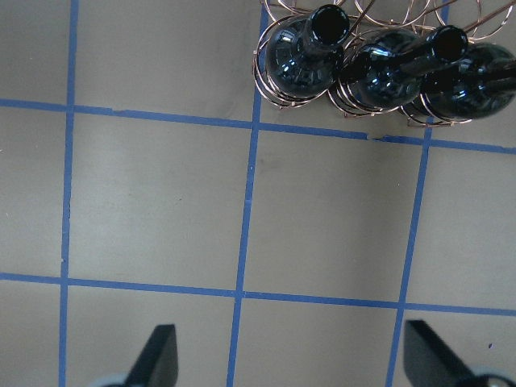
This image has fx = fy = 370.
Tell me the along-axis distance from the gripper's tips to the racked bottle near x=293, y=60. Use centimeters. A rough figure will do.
17cm
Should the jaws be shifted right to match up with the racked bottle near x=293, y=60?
yes
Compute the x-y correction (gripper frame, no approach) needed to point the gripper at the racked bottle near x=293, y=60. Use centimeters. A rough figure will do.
right: 2cm, up: 16cm
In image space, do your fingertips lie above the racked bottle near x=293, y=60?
no
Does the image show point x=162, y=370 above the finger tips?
no
